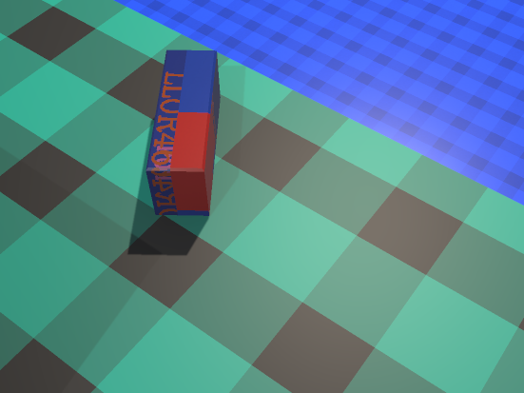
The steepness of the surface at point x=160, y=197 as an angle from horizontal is 90 deg.
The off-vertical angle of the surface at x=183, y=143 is 90 deg.
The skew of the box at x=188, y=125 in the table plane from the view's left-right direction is 88 deg.
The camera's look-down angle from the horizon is 51 deg.
